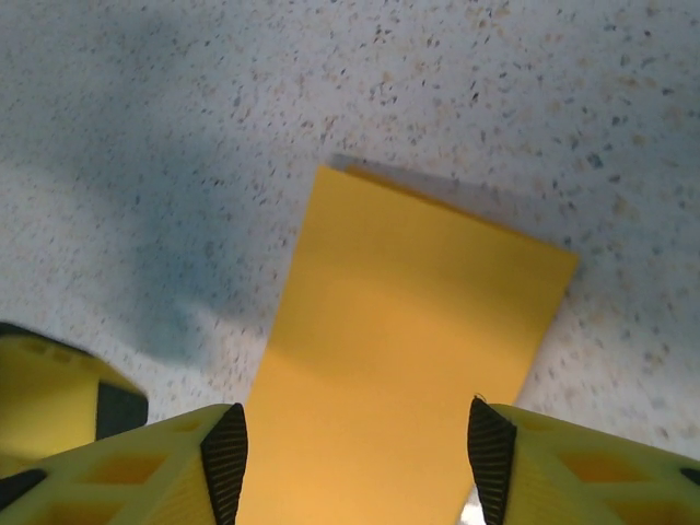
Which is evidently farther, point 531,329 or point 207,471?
point 531,329

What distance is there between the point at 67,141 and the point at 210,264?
155mm

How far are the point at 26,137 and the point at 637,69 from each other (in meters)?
0.362

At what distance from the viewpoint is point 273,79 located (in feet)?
0.624

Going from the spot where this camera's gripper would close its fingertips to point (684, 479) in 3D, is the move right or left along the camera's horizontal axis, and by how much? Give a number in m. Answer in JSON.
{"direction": "right", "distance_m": 0.045}

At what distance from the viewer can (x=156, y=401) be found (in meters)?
0.230

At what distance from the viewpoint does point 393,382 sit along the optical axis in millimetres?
160

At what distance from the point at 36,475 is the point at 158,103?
0.213 m

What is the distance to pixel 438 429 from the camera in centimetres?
15.2

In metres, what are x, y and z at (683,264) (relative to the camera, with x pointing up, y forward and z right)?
(0.001, 0.118, 0.093)

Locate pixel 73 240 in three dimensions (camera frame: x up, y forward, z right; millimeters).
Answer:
(17, 271, -178)

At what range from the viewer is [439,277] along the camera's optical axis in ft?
0.497

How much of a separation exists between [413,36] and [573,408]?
0.140 meters

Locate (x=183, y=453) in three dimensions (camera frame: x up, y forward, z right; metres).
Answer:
(-0.030, 0.068, -0.027)

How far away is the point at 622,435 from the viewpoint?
0.412 feet

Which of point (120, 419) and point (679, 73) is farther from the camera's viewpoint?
point (120, 419)

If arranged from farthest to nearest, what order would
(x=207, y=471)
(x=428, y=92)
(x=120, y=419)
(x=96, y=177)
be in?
(x=96, y=177) > (x=120, y=419) > (x=428, y=92) > (x=207, y=471)

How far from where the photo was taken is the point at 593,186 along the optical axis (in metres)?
0.129

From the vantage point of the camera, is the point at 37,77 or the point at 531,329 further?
the point at 37,77

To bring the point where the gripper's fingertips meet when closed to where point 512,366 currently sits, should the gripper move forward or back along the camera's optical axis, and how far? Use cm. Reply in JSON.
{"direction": "forward", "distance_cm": 4.7}

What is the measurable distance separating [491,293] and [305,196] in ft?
0.283

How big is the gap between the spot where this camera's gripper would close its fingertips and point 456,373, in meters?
0.066

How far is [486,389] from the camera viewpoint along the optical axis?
0.144 meters

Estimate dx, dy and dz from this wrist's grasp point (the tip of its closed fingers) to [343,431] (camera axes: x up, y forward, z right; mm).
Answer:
(-31, 78, -4)

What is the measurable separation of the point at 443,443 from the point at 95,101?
0.894 ft

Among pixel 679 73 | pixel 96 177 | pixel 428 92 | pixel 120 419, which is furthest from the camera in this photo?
pixel 96 177

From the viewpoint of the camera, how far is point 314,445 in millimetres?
178
